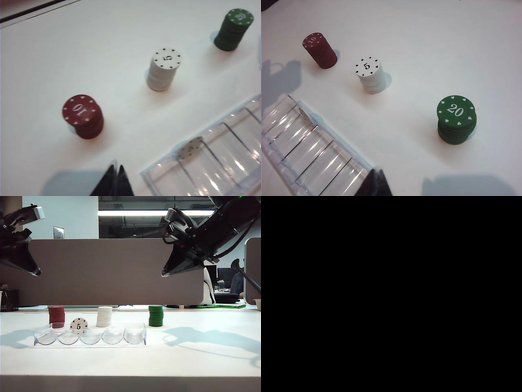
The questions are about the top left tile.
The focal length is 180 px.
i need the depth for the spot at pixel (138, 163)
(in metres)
0.232 metres
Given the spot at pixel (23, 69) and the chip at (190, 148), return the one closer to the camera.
The chip at (190, 148)
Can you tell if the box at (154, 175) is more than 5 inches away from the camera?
Yes
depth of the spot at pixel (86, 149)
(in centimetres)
24.1 centimetres
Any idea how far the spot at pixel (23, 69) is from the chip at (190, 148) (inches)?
11.1 inches
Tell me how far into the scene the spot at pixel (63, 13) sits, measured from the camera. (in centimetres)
37.1 centimetres
